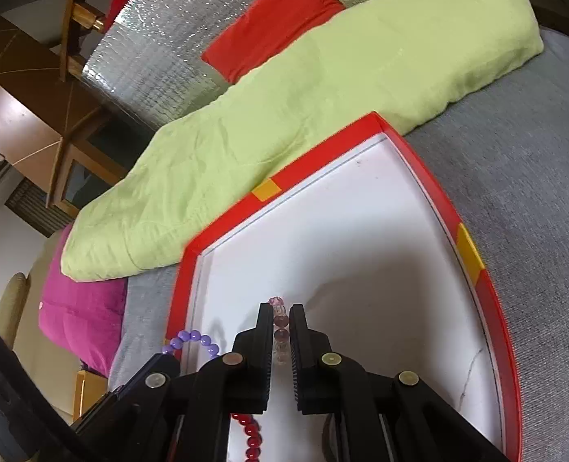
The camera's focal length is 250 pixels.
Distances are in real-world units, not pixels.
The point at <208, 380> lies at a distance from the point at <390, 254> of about 122 mm.
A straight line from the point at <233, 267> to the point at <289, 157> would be 122 mm long.
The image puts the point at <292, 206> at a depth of 230 mm.
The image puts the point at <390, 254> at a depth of 142 mm.
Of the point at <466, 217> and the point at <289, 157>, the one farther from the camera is the point at <289, 157>.
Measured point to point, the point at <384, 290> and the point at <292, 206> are 123 mm apart.
